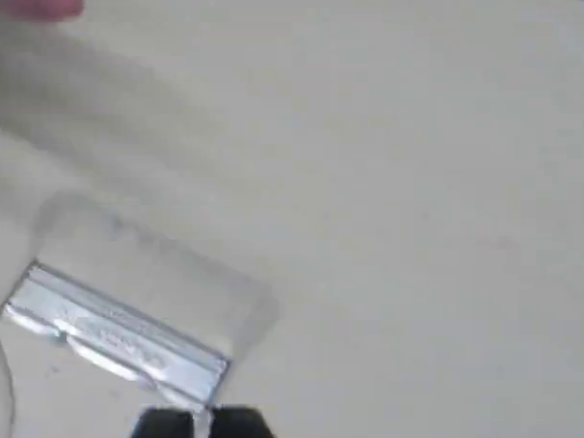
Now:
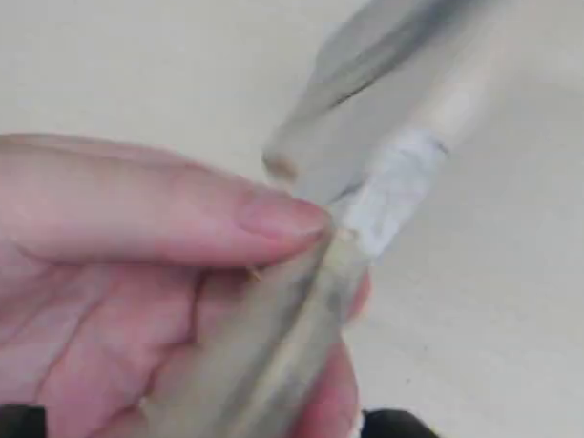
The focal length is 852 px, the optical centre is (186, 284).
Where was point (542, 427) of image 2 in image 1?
[228, 141]
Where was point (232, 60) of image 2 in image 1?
out of view
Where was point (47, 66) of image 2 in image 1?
out of view
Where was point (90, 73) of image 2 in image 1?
out of view
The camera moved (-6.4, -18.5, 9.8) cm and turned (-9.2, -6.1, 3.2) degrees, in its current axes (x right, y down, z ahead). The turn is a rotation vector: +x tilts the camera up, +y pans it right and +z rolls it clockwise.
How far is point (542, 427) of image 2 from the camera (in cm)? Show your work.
In image 1: (228, 141)
Lens distortion: small
With the camera's turn undone = (228, 141) rotated by (9.2, 6.1, -3.2) degrees = (311, -12)
Shift in y = -12 - 427 = -439 px
Pixels from centre = -12 - 284 = -296 px
Depth = (focal length * move down - pixels from centre * move ahead) / shift = (852 * (-18.5) - (-296) * 9.8) / (-439) = (-15762 - (-2900.8)) / (-439) = -12861.2 / (-439) = 29.3 cm
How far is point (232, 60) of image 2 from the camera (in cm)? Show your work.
In image 1: out of view, so can't triangulate
Depth by eye ~ 33.0 cm
